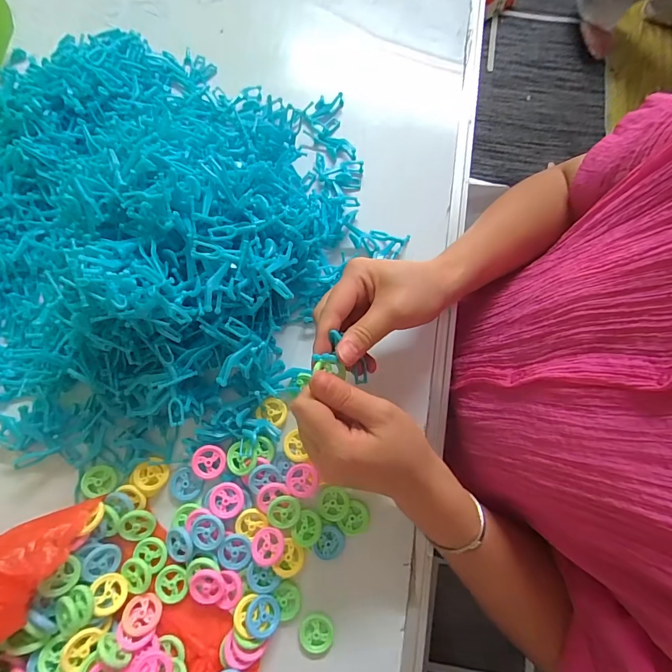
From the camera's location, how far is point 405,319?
287 mm

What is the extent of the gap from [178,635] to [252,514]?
11.4 centimetres

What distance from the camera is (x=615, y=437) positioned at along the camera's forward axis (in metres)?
0.234

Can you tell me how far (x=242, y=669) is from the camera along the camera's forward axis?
30.4 cm

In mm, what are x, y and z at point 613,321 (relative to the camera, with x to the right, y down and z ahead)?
(184, -10, 252)

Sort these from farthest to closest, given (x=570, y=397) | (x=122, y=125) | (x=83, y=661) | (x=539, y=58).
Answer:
1. (x=539, y=58)
2. (x=122, y=125)
3. (x=83, y=661)
4. (x=570, y=397)

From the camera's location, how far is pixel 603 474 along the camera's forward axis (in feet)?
0.760

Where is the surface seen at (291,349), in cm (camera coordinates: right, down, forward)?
(-4.6, 1.4, 38.8)

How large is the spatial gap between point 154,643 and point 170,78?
57.1 cm

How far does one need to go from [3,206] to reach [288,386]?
34.2 centimetres

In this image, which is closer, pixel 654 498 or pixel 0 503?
pixel 654 498

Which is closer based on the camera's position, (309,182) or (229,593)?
(229,593)

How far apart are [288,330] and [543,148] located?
101.6 cm

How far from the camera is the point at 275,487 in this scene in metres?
0.338

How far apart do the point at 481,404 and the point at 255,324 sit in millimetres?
218

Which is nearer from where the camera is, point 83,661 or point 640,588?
point 640,588

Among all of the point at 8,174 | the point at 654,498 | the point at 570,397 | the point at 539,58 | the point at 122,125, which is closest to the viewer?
the point at 654,498

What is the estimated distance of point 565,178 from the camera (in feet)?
1.277

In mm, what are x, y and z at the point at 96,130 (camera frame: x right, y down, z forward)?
(-261, -223, 413)

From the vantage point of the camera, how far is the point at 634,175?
0.965 ft

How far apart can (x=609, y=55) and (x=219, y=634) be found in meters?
1.555

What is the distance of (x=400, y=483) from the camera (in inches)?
10.89

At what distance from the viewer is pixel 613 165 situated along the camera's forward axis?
13.06 inches
